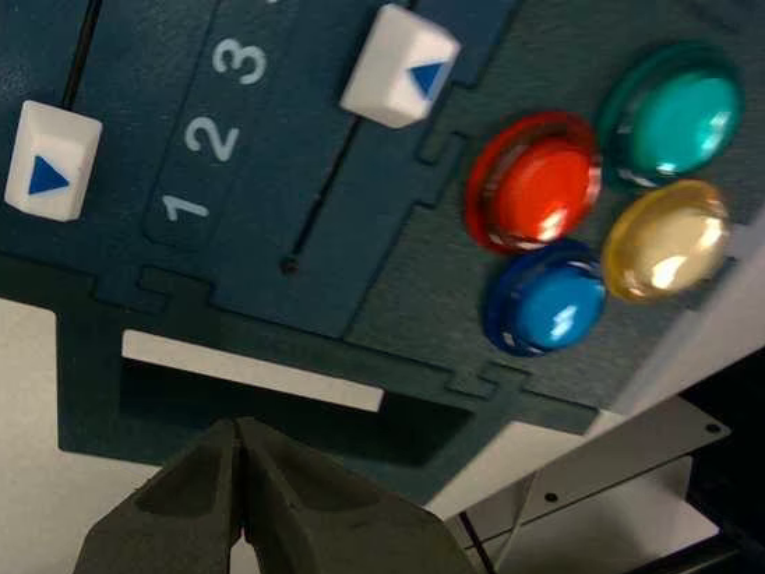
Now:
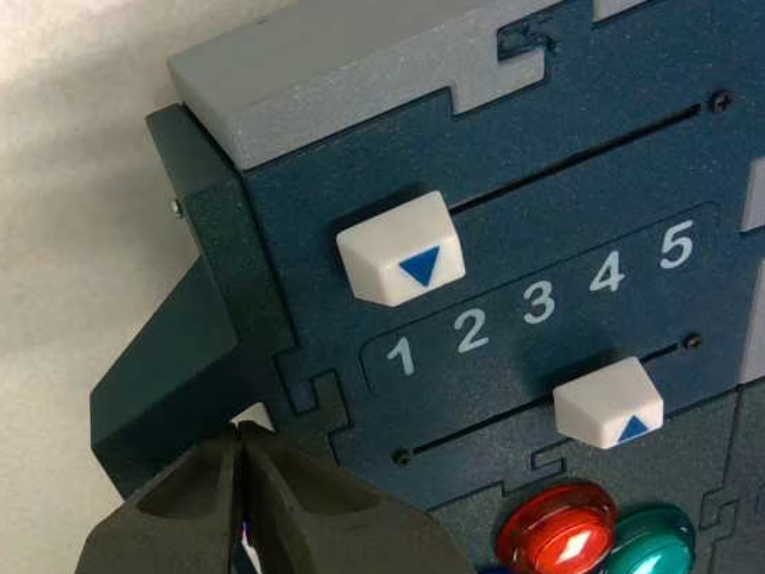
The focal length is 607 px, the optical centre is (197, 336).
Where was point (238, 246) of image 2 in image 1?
moved
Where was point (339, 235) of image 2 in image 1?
moved
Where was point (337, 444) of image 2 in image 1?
moved
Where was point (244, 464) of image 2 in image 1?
on the gripper
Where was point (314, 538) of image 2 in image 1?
on the gripper
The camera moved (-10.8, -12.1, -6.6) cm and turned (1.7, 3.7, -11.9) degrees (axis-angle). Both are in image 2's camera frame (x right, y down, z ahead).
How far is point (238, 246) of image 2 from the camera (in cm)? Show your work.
Match in image 1: it moved, so can't triangulate
Estimated depth ≈ 10.9 cm
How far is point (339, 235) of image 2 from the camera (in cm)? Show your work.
Match in image 1: it moved, so can't triangulate
Estimated depth ≈ 10.7 cm
